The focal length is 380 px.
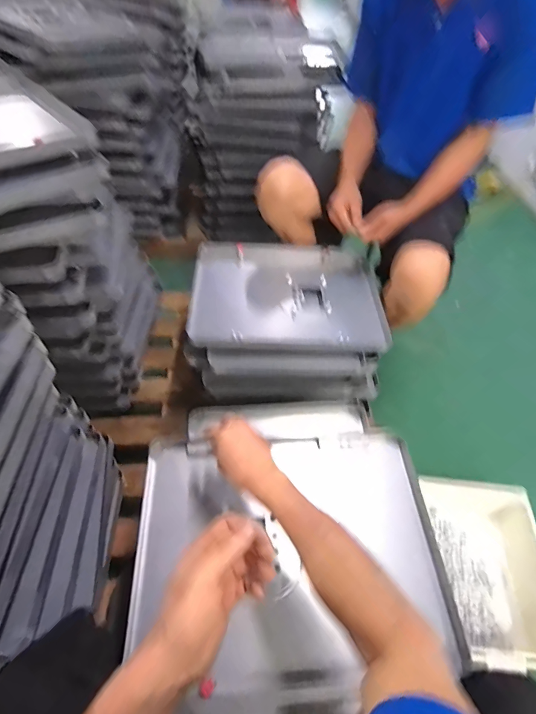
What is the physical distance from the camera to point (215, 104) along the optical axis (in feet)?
4.15

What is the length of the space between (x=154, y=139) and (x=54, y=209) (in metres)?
0.82

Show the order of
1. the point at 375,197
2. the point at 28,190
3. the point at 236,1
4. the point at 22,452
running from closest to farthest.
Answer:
1. the point at 22,452
2. the point at 28,190
3. the point at 375,197
4. the point at 236,1

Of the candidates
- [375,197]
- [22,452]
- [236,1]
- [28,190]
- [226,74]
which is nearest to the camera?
[22,452]

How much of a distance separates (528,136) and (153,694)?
2.79 m

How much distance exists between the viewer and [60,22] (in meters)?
1.18

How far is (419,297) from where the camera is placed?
2.923 feet

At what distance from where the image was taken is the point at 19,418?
1.713 feet

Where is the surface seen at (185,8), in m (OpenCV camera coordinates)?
(-0.375, -1.580, 1.741)

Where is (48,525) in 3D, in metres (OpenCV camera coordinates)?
(-0.355, 0.273, 0.620)

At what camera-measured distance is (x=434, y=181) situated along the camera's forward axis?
37.19 inches

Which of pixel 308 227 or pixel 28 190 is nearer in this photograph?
pixel 28 190

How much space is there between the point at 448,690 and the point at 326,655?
0.28 metres

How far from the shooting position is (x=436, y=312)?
1616 mm

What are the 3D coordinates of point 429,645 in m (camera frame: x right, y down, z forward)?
(0.130, 0.233, 0.308)

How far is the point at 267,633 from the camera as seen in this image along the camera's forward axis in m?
0.54

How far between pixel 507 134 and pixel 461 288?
122.7 centimetres

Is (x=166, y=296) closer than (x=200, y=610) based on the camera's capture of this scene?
No

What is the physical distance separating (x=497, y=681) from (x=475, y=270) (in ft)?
4.67

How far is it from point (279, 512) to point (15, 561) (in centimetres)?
38.4

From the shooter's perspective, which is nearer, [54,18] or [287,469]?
[287,469]

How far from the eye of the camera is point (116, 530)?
34.13 inches

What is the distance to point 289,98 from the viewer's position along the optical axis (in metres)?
1.26
